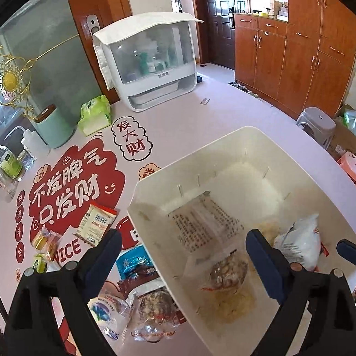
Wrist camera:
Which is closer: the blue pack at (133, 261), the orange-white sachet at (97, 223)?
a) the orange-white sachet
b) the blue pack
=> b) the blue pack
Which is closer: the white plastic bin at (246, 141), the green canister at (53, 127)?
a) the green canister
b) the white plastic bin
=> b) the white plastic bin
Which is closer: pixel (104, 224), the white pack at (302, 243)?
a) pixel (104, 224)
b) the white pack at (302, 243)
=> b) the white pack at (302, 243)
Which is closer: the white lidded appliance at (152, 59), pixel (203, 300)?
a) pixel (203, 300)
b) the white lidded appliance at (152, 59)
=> a) pixel (203, 300)
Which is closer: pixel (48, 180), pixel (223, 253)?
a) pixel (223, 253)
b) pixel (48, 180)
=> a) pixel (223, 253)
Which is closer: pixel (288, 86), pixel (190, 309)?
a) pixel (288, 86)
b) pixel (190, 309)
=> b) pixel (190, 309)
